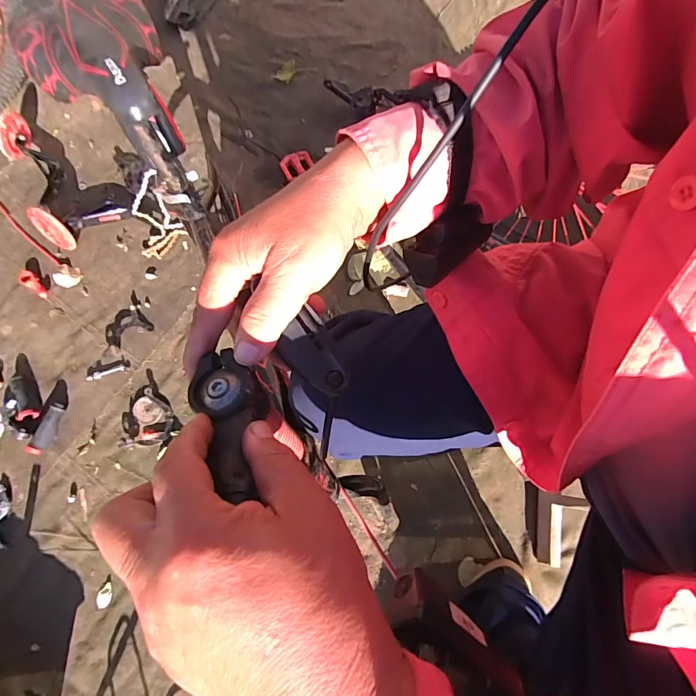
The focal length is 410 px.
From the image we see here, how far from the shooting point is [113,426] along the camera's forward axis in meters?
0.818

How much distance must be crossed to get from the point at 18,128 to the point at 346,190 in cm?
120.6

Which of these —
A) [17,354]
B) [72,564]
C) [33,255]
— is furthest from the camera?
[33,255]

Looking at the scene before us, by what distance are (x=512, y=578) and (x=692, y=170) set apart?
637 mm

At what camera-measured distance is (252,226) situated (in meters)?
0.229

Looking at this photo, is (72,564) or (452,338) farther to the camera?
(72,564)

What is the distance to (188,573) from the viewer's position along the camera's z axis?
143mm

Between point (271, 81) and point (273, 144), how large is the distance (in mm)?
226

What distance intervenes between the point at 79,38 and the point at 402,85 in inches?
33.52

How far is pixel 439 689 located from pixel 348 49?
1.312m

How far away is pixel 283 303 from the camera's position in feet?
0.738

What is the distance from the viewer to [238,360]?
236mm

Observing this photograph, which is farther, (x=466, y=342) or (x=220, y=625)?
(x=466, y=342)

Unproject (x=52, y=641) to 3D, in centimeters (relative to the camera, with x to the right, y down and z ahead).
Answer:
(-50.6, 50.4, 68.9)

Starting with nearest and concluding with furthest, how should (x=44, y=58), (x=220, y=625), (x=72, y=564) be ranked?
(x=220, y=625)
(x=44, y=58)
(x=72, y=564)

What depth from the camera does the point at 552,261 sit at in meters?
0.350

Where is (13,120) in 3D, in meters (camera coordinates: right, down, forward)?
(-0.810, -0.550, 1.002)

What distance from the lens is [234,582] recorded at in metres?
0.142

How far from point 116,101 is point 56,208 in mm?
806

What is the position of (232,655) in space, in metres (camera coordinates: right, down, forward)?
(-0.040, 0.106, 0.138)

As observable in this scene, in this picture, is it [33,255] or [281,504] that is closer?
[281,504]

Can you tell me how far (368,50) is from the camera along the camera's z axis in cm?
108.0

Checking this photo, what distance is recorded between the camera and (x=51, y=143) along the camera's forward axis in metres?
1.086
